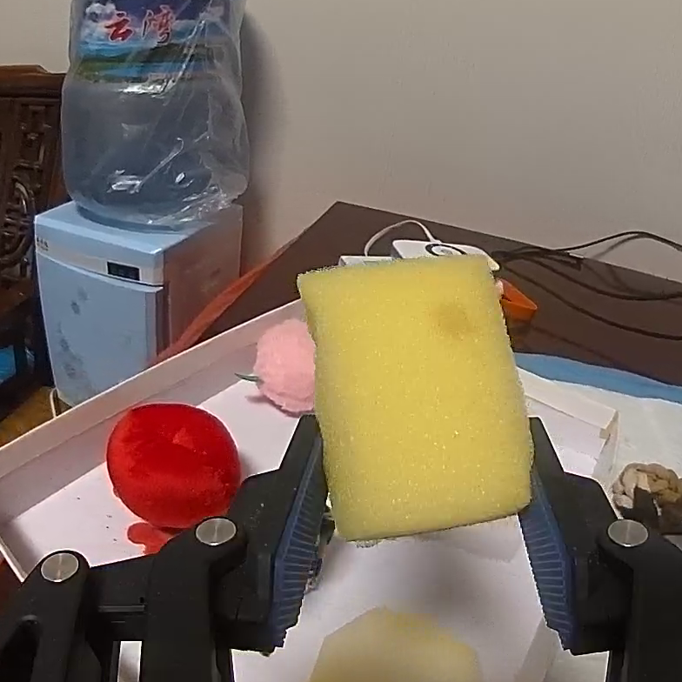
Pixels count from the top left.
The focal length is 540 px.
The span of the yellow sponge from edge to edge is 4.1 centimeters.
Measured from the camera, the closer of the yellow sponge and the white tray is the yellow sponge.
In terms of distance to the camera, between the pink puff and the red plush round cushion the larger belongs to the pink puff.
